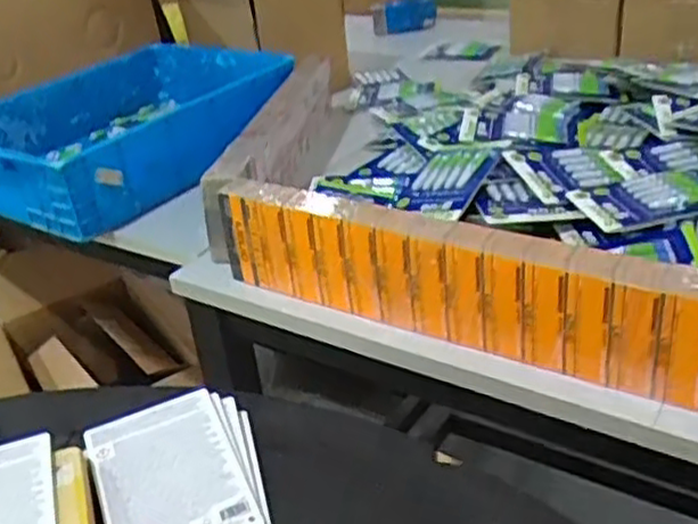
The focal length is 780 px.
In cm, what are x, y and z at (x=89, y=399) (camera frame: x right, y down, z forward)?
(-25.5, 13.5, 76.0)

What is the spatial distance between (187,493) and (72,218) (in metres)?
0.53

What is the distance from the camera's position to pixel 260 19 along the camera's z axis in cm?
132.6

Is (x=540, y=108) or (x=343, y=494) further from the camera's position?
(x=540, y=108)

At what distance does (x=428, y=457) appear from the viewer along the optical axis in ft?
2.21

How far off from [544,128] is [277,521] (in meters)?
0.70

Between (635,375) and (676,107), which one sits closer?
(635,375)

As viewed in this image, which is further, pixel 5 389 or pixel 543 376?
pixel 5 389

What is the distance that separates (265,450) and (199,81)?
37.32 inches

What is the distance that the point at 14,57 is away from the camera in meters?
1.25

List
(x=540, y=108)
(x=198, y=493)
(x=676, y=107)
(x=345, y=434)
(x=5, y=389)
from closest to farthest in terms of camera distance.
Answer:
(x=198, y=493)
(x=345, y=434)
(x=676, y=107)
(x=540, y=108)
(x=5, y=389)

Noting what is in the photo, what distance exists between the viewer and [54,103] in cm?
130.9

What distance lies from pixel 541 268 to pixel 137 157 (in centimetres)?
62.9

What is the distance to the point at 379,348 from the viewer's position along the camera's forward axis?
0.80 metres

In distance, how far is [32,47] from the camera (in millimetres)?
1260

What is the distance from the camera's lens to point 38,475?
614 mm

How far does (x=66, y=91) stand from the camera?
131.7 cm

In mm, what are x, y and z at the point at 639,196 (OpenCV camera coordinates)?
(317, -72, 861)

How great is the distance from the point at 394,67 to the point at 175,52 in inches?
16.72

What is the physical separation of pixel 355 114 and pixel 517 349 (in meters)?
0.76

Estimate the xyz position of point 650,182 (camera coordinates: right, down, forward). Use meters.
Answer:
(0.341, -0.089, 0.891)

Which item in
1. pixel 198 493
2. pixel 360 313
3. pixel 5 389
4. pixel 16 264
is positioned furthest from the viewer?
pixel 16 264

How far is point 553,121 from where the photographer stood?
1102 millimetres
